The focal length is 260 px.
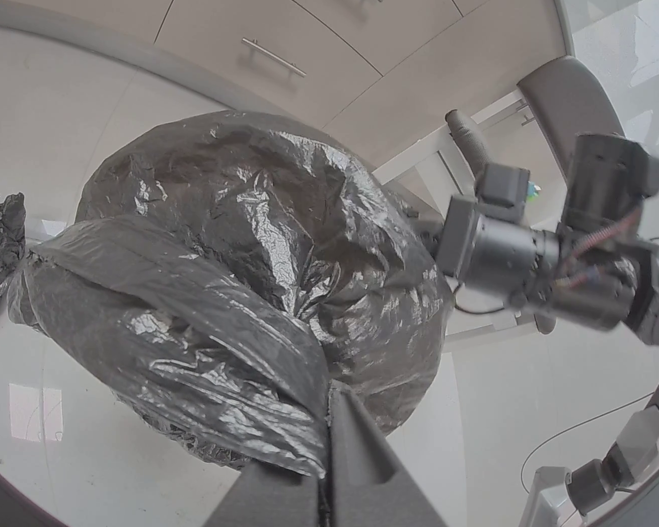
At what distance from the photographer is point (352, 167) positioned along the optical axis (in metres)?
0.125

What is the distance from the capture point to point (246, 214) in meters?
0.109

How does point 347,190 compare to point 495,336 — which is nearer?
point 347,190

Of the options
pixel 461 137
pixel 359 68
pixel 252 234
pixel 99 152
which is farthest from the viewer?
pixel 359 68

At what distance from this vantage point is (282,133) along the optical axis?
0.119 m

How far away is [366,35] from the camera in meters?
0.415

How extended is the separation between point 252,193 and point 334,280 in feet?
0.179

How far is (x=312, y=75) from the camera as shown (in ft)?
1.641

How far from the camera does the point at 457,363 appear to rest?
40.44 inches

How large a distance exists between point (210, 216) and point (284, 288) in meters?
0.047

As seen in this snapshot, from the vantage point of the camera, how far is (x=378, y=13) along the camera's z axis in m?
0.369

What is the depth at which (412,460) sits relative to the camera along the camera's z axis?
0.679 meters

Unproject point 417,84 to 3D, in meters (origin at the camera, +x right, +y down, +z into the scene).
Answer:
(0.219, -0.434, 0.537)

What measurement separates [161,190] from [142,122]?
49.6 centimetres

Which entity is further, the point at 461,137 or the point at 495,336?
the point at 495,336

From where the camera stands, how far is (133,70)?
1.369 feet

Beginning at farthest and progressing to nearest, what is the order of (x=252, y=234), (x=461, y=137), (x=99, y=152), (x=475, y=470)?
(x=475, y=470) > (x=99, y=152) > (x=461, y=137) > (x=252, y=234)

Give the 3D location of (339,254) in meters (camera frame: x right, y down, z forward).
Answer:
(0.004, -0.004, 0.118)

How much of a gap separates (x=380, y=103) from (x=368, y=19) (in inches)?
8.89

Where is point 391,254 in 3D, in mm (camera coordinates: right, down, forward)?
(28, -4, 114)

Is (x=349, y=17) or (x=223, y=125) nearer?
(x=223, y=125)

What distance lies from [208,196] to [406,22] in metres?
0.567

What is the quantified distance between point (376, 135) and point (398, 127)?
69mm
